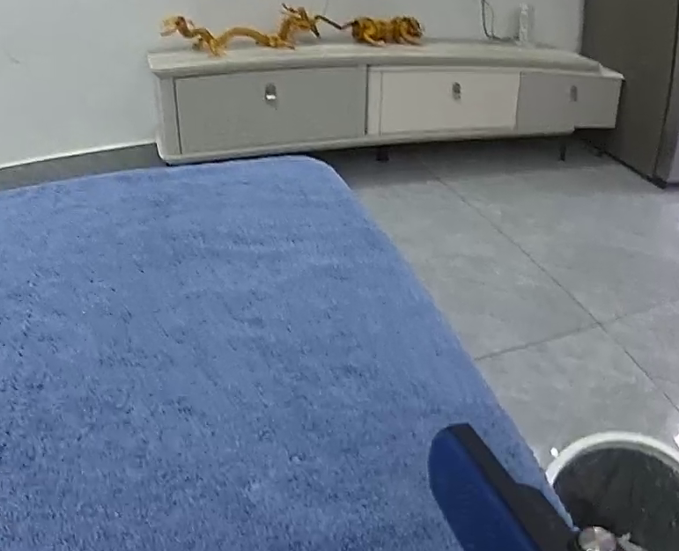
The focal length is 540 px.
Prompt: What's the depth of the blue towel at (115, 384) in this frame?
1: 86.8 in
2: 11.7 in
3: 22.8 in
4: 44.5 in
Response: 2

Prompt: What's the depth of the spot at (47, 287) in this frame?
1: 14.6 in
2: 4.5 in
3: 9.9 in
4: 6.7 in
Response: 1

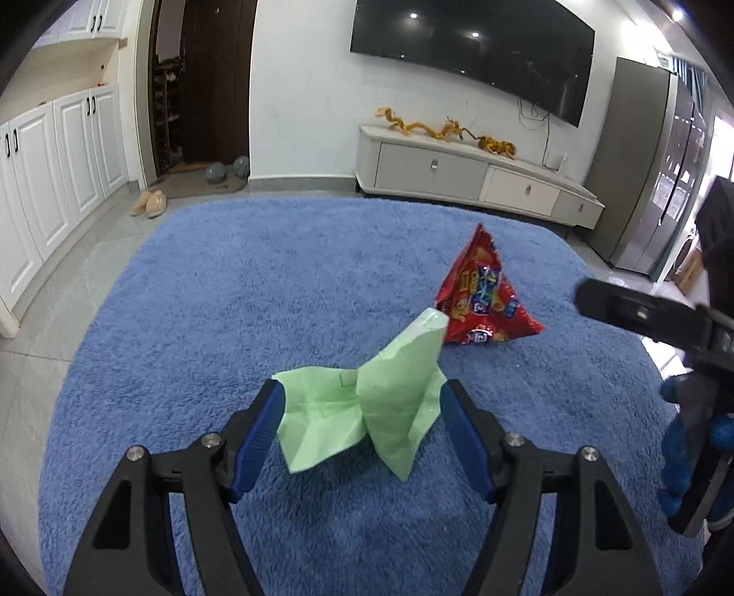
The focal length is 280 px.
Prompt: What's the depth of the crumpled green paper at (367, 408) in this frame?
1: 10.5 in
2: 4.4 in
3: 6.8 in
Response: 2

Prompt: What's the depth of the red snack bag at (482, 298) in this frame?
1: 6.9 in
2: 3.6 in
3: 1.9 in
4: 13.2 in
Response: 1

